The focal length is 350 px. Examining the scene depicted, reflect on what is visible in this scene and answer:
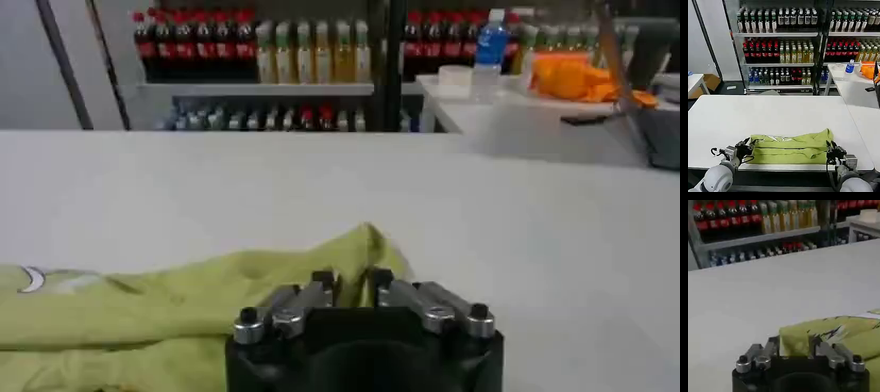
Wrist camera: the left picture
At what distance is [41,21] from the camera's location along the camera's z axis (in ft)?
5.63

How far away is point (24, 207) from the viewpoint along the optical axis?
17.06 inches

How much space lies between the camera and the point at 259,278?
318 millimetres

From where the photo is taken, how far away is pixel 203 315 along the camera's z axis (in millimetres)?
273

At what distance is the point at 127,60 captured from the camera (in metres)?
1.27

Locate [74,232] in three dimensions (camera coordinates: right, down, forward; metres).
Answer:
(-0.300, 0.033, 0.386)

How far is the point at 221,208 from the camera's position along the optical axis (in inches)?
17.01

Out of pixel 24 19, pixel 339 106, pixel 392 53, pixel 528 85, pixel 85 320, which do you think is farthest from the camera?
pixel 24 19

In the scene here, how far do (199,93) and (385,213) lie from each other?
1.16 m

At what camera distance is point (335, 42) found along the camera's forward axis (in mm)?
1280

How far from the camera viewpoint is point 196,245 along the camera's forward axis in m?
0.37

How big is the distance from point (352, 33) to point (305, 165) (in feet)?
3.00

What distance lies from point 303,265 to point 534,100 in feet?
2.77

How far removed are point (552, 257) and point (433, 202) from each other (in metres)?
0.14

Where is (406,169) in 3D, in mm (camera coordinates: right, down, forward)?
(95, -49, 530)

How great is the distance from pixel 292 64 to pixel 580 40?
3.507 feet

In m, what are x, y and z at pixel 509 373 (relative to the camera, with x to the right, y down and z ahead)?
(0.115, 0.118, 0.242)

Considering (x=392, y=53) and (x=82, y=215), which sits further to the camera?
(x=392, y=53)

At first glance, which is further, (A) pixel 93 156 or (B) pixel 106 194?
(A) pixel 93 156

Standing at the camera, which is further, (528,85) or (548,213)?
(528,85)

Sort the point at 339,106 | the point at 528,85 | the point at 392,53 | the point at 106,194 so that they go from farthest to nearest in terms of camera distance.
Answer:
the point at 339,106 > the point at 392,53 > the point at 528,85 > the point at 106,194

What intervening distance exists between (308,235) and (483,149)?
1.229 ft

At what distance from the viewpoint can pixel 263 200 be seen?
0.45m
